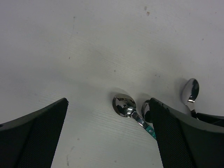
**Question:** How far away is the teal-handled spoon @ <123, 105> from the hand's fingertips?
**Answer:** Looks like 4.1 inches.

